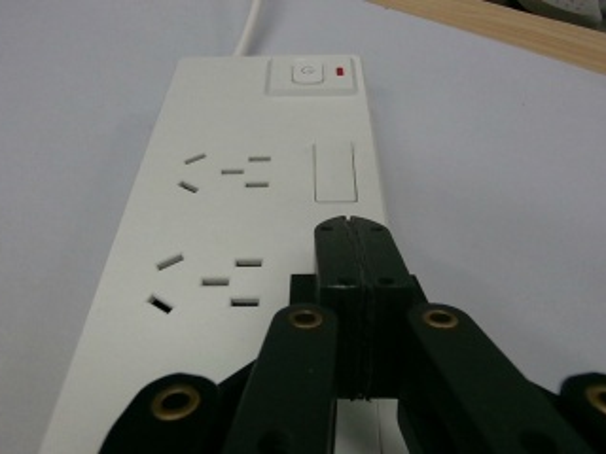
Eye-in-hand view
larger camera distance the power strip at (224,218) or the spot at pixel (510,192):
the spot at pixel (510,192)
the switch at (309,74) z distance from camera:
17 centimetres
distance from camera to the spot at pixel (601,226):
15 centimetres
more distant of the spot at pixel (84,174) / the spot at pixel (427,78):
the spot at pixel (427,78)
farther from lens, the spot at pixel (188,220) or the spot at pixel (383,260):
the spot at pixel (188,220)
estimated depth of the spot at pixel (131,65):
23 centimetres
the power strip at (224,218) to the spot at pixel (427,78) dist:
15 centimetres
